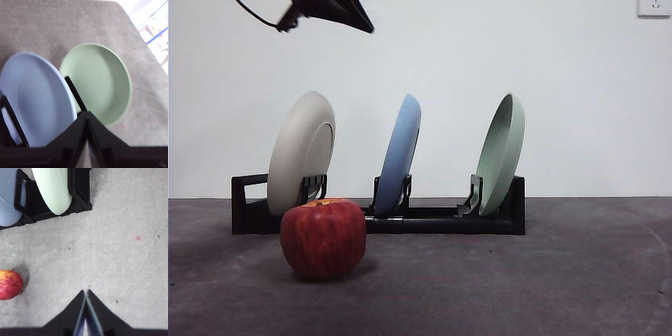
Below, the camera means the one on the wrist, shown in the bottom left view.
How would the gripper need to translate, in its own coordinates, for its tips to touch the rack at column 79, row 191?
left by 1.4 cm, then up by 7.4 cm, then forward by 26.4 cm
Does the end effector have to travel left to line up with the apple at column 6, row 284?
yes
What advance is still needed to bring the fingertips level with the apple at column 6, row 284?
24.3 cm
